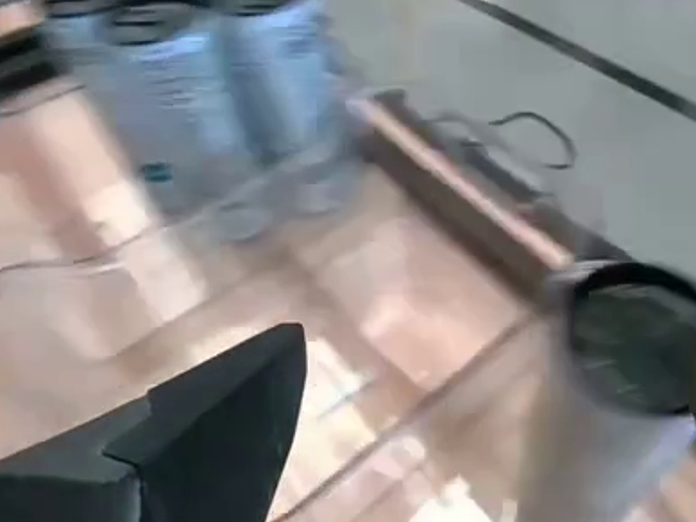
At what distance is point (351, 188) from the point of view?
433mm

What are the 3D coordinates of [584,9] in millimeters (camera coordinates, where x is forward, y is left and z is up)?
(2056, -887, 949)

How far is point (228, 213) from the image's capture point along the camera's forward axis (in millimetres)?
412

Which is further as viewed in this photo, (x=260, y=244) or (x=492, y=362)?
(x=260, y=244)

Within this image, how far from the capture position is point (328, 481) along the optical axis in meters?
0.319

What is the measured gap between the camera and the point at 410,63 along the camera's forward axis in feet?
6.509

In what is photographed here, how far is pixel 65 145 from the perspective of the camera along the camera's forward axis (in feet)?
1.788

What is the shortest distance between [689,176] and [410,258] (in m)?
1.412

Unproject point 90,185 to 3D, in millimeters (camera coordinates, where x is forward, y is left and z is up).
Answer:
(505, 204, 62)

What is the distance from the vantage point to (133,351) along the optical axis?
0.395m

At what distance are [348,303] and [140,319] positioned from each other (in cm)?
13.8

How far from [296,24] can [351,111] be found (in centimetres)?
7.0

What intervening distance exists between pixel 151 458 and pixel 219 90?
0.998ft

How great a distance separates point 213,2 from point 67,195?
247mm

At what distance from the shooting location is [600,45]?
1.905 m

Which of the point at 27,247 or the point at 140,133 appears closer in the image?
the point at 140,133

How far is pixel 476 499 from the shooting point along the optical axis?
0.974 feet

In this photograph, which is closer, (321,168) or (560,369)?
(560,369)

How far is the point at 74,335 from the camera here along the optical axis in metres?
0.411

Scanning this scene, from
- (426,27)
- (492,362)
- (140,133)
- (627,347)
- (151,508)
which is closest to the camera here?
(151,508)

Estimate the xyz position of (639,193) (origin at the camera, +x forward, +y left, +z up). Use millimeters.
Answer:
(1457, -783, 180)

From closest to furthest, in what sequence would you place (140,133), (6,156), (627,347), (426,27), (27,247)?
(627,347), (140,133), (27,247), (6,156), (426,27)

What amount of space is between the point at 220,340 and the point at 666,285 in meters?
0.284
